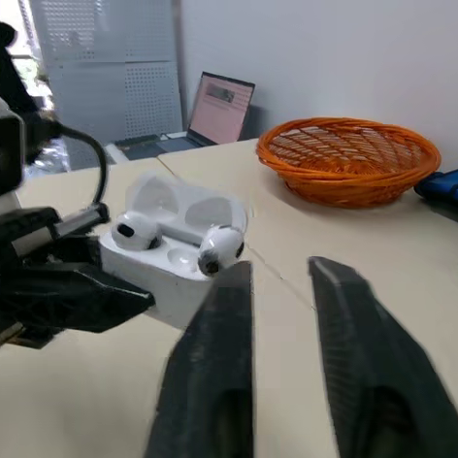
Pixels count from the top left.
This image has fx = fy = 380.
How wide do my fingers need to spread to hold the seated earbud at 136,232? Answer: 0.8 in or so.
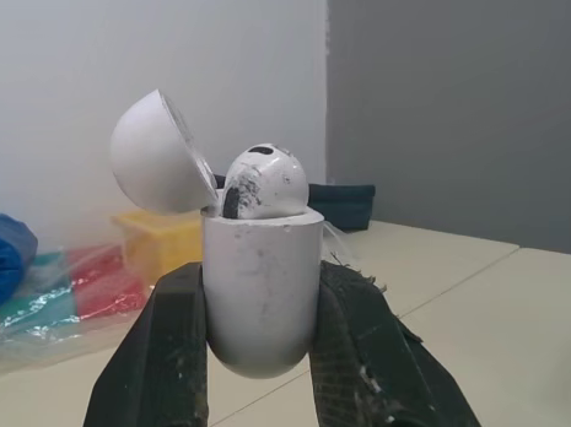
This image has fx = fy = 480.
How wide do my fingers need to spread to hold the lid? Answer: 0.6 in or so.
